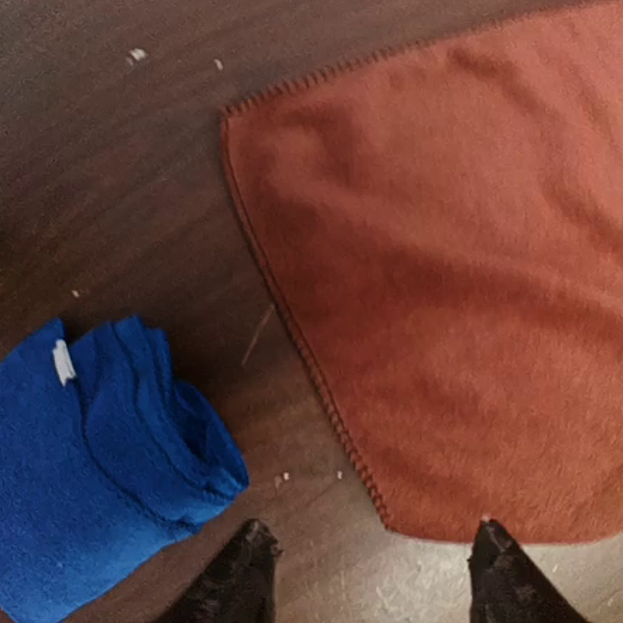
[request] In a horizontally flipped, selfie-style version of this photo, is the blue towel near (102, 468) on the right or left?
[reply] Right
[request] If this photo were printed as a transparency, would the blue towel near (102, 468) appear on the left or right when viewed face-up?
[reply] Left
